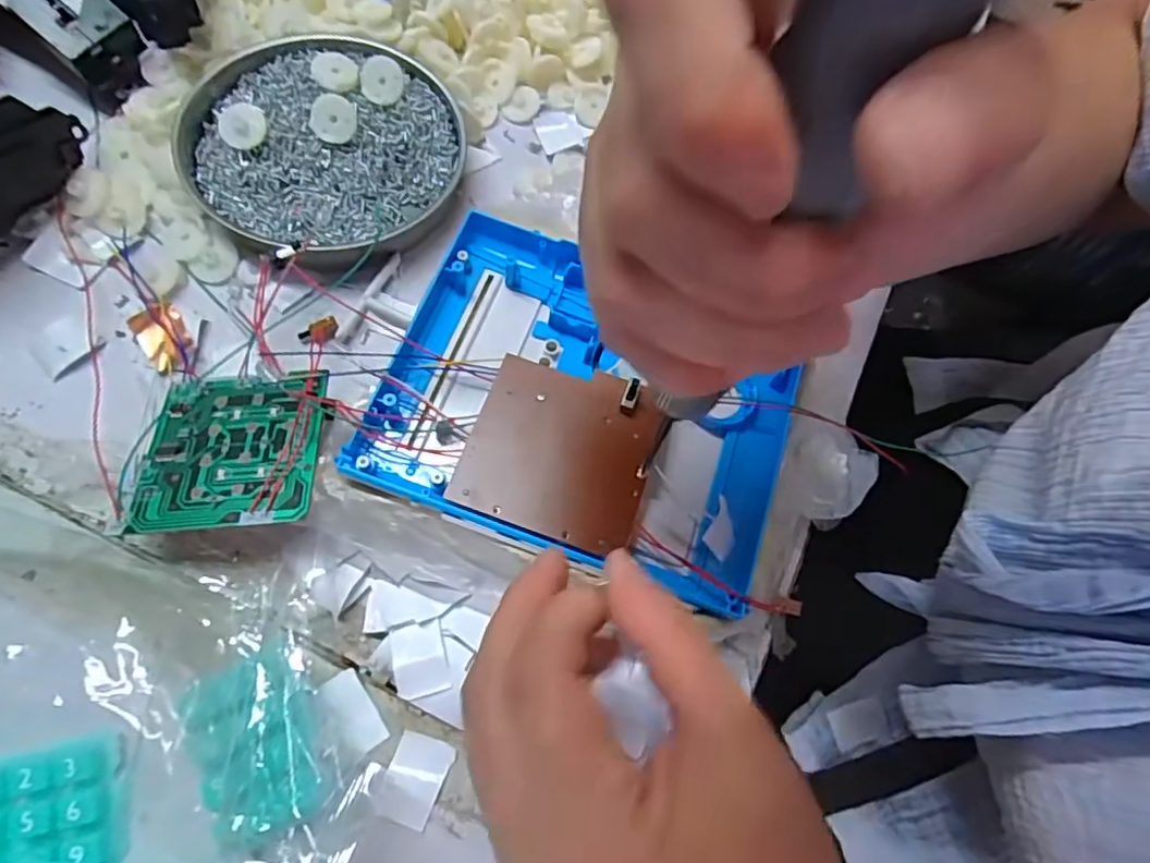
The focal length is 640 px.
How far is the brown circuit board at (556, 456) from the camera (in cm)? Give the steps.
Edges: (474, 422), (646, 484)
True size ≈ 7.4 cm
Apparent size = √((646 - 474)² + (484 - 422)²) = 183 px
Depth = focal length × true size / apparent size = 640 × 7.4 / 183 = 25.9 cm
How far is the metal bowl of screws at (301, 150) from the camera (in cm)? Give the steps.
Edges: (171, 150), (467, 150)
True size ≈ 15.4 cm
Apparent size = 467 - 171 = 296 px
Depth = focal length × true size / apparent size = 640 × 15.4 / 296 = 33.3 cm
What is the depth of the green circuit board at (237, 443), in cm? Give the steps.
Edges: (141, 458), (319, 458)
True size ≈ 7.2 cm
Apparent size = 319 - 141 = 178 px
Depth = focal length × true size / apparent size = 640 × 7.2 / 178 = 25.9 cm
